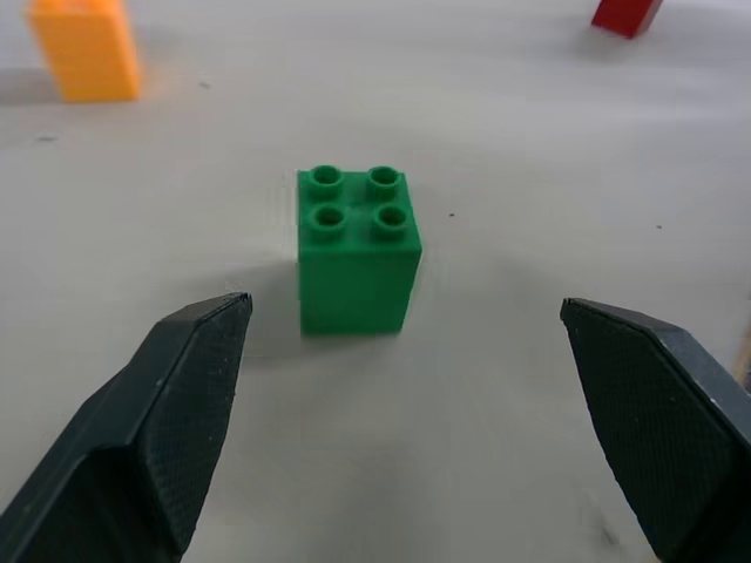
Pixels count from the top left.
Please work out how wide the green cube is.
3.1 cm
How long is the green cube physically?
4.8 cm
